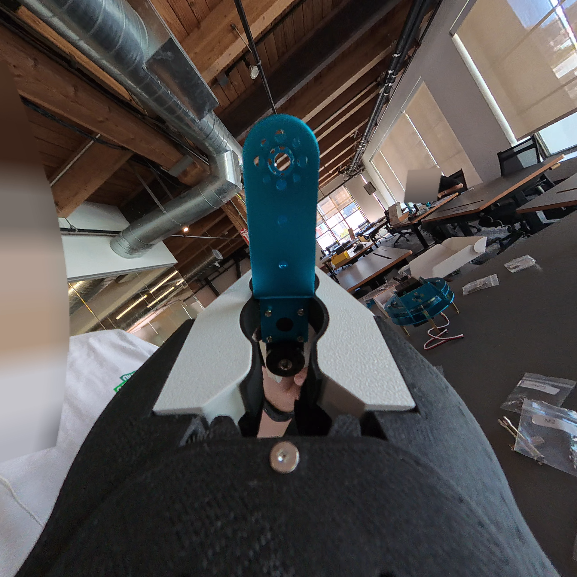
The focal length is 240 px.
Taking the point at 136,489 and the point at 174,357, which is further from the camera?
the point at 174,357

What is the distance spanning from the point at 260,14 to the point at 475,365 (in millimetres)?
2982

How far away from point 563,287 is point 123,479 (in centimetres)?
54.5

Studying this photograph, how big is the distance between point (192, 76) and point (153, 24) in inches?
12.18

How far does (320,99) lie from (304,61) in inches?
42.04

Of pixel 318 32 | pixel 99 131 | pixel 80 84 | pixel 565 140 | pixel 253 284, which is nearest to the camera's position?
pixel 253 284

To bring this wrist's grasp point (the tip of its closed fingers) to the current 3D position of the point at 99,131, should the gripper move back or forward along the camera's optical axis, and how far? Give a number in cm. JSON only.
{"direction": "forward", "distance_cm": 159.0}

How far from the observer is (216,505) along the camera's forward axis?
44mm

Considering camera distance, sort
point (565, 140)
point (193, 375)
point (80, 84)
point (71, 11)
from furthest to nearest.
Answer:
point (565, 140) > point (80, 84) > point (71, 11) > point (193, 375)

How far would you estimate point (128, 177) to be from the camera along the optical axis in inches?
124.37

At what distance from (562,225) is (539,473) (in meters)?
0.56

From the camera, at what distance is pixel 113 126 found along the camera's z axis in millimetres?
1772

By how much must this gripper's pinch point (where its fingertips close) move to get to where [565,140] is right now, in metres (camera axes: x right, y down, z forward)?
(3.941, -2.086, 3.287)

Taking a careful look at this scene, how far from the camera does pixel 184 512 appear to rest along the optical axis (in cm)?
4.3

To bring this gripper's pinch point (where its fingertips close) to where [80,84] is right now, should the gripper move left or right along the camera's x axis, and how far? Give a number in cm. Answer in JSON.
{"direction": "left", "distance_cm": 126.1}

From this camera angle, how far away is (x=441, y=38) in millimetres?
3805

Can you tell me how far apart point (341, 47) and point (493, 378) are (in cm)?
398.9

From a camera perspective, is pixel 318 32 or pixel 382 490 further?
pixel 318 32

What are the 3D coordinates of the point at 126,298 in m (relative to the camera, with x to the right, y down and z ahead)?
(-2.457, 0.157, 3.661)

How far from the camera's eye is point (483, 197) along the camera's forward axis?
242.0 cm

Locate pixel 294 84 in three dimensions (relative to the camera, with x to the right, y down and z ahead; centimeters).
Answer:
(8.1, -255.3, 303.1)

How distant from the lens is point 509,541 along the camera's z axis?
0.04m

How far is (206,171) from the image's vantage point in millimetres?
2927

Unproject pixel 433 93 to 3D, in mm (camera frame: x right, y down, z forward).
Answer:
(2730, -3689, 4568)

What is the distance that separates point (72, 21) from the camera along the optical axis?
1.08 metres

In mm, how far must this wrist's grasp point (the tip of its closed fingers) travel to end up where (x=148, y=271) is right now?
4411

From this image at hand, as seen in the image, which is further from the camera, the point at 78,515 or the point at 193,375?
the point at 193,375
